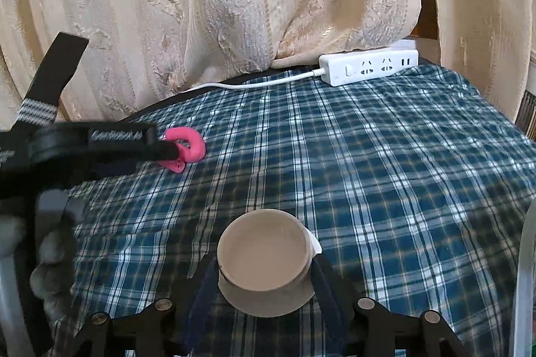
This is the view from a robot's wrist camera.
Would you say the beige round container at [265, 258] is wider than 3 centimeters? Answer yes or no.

Yes

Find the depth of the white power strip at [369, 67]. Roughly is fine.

29 centimeters

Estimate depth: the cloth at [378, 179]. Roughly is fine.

17 centimeters

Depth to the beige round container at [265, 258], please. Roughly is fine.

12 centimeters

